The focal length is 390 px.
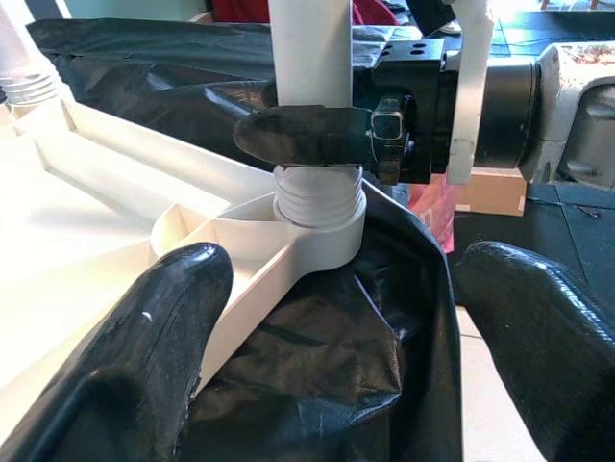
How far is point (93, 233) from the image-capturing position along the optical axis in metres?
0.243

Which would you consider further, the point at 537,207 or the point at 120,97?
the point at 537,207

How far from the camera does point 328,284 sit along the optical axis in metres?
0.208

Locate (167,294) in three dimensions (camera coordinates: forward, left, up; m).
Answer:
(0.071, 0.026, -0.011)

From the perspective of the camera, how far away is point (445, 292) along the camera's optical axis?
213 mm

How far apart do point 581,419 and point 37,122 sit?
0.391 m

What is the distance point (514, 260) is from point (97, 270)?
200 millimetres

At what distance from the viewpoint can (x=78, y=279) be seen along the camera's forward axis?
20.5cm

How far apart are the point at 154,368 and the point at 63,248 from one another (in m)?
0.212

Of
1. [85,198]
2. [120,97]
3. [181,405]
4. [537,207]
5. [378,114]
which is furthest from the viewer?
[537,207]

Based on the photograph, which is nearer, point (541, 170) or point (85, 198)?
point (541, 170)

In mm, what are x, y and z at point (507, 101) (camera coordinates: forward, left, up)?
(158, -78, 52)

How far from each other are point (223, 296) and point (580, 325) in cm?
7.3

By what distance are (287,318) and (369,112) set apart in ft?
0.340

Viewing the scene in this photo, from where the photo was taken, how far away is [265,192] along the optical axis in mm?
233

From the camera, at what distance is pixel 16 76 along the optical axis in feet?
1.066

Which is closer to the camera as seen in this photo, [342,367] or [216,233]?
[342,367]

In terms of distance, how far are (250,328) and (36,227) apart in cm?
17.0

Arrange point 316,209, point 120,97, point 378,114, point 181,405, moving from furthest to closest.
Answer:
point 120,97 → point 316,209 → point 378,114 → point 181,405

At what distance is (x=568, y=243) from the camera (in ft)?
3.340

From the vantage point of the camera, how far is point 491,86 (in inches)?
6.24

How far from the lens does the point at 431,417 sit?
187 millimetres

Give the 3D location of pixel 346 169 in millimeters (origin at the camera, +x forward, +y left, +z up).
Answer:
(193, -16, 30)
